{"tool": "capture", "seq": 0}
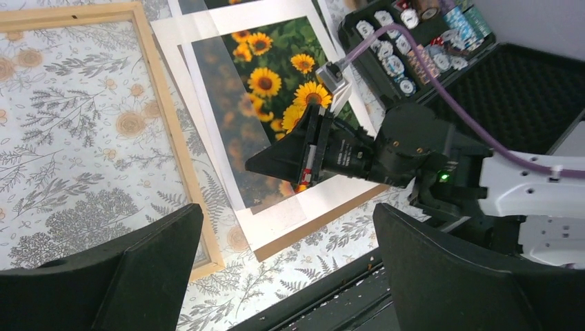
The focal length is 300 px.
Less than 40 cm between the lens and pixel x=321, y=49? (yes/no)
no
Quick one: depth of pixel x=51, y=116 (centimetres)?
41.1
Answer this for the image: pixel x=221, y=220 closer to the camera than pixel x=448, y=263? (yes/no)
no
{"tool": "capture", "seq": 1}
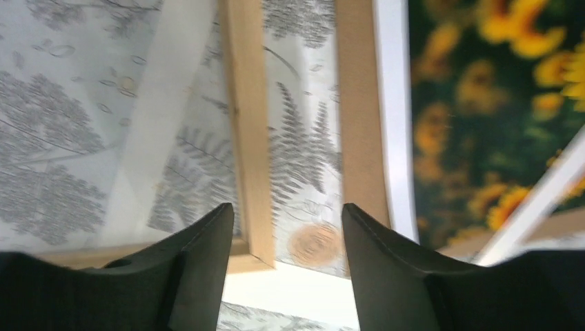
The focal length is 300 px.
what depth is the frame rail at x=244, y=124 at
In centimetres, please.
17.4
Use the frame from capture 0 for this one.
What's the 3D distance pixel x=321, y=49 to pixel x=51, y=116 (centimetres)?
45.2
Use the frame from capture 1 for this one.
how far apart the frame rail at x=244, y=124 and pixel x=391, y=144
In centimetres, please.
9.5
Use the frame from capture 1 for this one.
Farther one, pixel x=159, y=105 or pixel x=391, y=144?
pixel x=391, y=144
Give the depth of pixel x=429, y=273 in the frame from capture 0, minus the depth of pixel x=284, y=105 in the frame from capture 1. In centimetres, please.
-8.3
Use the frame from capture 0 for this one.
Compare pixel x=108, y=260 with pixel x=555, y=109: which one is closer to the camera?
pixel x=108, y=260
